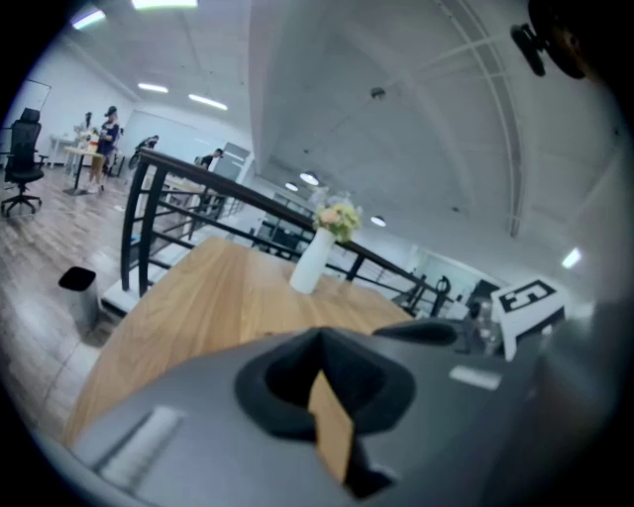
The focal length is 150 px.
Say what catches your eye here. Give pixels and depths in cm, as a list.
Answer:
- vase (311,260): 51.0 cm

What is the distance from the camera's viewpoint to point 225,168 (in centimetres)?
364.3

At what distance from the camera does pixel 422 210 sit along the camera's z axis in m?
4.425

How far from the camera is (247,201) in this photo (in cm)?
70.7

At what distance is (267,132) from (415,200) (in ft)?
14.934

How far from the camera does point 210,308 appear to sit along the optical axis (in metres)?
0.248

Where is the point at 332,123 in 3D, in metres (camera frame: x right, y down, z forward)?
(0.317, -2.861, 2.660)

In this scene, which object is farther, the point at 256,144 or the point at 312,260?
the point at 256,144

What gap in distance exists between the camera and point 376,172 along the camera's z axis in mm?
3840

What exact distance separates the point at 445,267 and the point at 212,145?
352.85 inches

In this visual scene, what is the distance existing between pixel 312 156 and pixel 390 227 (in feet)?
13.577

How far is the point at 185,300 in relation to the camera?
22.6 centimetres

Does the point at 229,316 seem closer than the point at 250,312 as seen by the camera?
Yes

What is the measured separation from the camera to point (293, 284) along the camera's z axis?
52.2 centimetres

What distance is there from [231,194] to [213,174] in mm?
137

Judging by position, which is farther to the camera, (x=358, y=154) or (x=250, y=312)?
(x=358, y=154)

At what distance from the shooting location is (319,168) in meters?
4.769

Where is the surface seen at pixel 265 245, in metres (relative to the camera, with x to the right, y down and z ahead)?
(-0.308, -0.049, 0.858)
